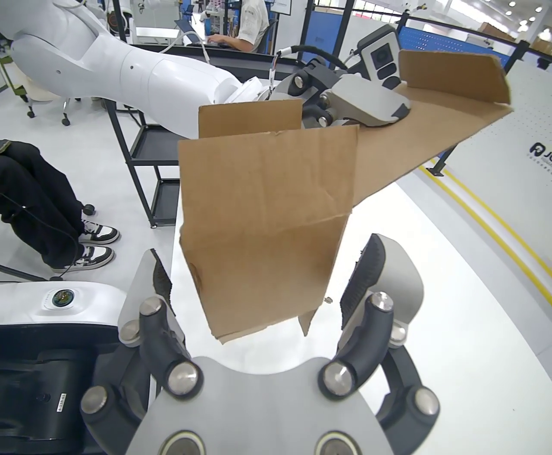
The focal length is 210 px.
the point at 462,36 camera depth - 151 centimeters
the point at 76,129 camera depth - 157 centimeters
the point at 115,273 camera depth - 84 centimeters
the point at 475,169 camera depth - 164 centimeters
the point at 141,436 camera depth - 5 centimeters
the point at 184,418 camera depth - 5 centimeters
